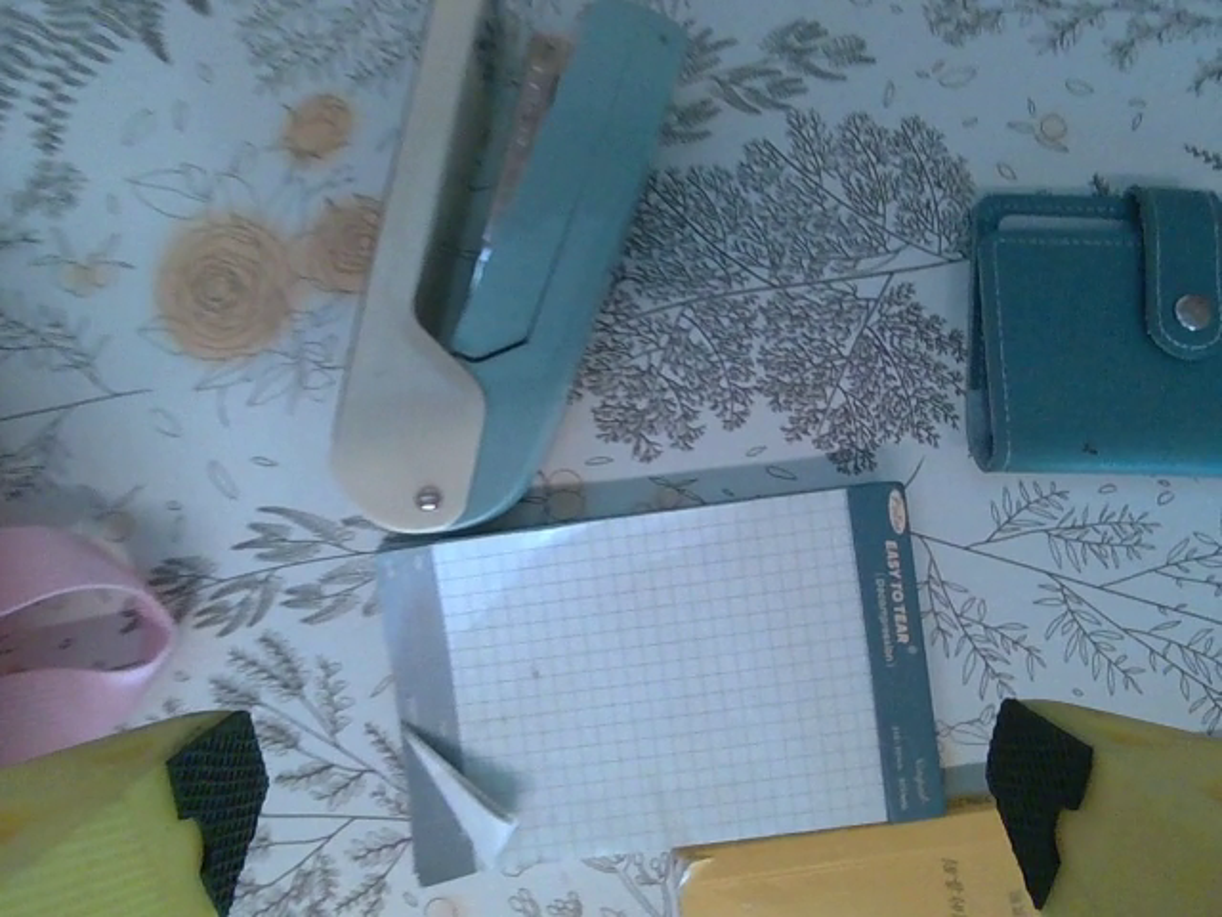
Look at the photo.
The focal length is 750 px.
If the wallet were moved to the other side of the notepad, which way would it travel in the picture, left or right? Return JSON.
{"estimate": "left"}
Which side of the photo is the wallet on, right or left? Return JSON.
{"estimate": "right"}
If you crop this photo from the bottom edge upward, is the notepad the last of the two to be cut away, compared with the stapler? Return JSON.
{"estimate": "no"}
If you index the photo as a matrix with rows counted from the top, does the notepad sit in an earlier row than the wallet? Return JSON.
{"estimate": "no"}
